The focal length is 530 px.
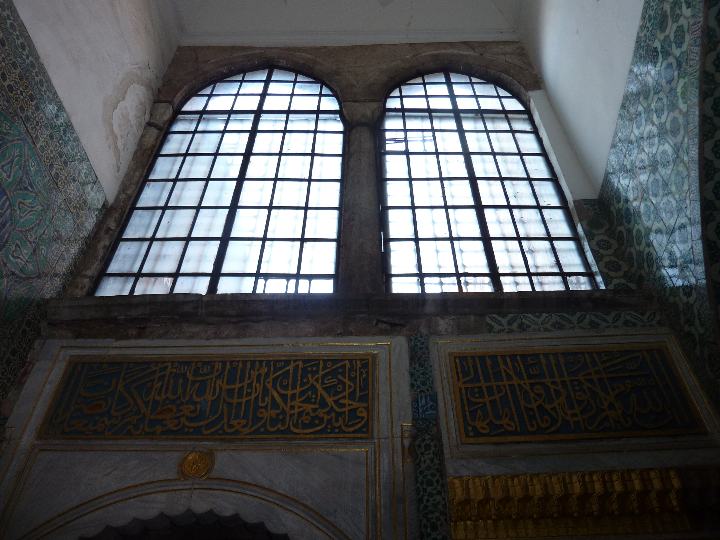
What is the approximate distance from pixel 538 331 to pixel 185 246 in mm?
2725

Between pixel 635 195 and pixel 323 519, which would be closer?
pixel 323 519

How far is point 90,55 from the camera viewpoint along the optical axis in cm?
434

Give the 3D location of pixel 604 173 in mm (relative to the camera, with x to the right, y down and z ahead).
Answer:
(1965, -772, 4246)

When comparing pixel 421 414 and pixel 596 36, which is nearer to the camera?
pixel 421 414

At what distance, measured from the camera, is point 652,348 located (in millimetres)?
3281

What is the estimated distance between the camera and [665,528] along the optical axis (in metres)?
2.58

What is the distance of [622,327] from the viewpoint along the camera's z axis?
339 centimetres

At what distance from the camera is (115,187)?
14.9ft

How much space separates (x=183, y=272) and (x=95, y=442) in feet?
4.64

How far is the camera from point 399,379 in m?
3.18

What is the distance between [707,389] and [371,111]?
370 centimetres

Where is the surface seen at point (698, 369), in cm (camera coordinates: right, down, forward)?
(198, 58, 309)

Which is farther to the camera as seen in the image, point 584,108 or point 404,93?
point 404,93

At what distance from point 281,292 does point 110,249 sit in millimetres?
1476

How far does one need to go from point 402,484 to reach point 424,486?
0.11 meters

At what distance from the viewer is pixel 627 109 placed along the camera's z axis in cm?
383

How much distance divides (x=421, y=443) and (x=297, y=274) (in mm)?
1623

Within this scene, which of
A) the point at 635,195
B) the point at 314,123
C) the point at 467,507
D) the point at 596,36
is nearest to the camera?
the point at 467,507

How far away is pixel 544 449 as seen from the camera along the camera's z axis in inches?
113

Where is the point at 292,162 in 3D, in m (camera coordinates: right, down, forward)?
(-0.63, -1.00, 4.95)

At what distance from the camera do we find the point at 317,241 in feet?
13.8

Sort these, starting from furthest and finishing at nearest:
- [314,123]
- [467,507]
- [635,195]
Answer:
1. [314,123]
2. [635,195]
3. [467,507]
